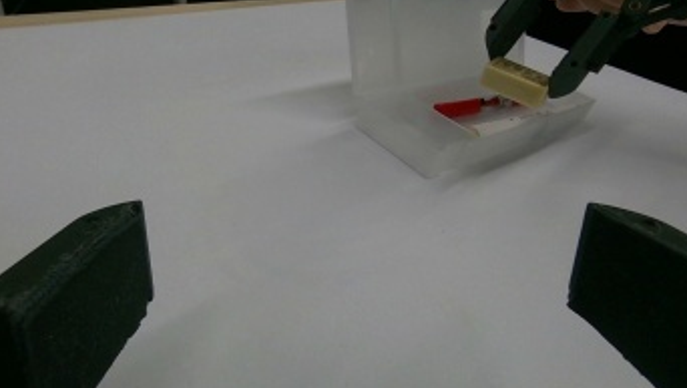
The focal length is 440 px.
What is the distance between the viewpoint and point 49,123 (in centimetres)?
24.5

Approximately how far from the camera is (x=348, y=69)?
39.7 centimetres

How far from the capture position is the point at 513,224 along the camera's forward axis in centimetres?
24.4

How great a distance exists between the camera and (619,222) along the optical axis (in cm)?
8.6

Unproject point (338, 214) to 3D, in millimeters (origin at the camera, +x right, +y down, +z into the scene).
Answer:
(-3, 10, 224)

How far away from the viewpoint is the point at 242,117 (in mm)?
289

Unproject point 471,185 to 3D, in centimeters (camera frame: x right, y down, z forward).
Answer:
(7.7, -0.5, 26.9)

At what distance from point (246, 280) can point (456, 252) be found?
103 millimetres

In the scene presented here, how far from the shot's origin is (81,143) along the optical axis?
0.23 metres

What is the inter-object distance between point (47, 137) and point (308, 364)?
19.7 cm

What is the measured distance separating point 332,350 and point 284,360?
0.02m

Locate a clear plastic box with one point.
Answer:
(418,127)

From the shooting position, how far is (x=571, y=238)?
243 mm

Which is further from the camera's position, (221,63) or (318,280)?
(221,63)

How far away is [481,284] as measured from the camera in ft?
0.66

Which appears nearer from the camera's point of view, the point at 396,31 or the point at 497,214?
the point at 497,214

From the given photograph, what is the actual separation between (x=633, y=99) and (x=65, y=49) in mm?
537

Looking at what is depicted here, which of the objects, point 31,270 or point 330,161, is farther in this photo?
point 330,161
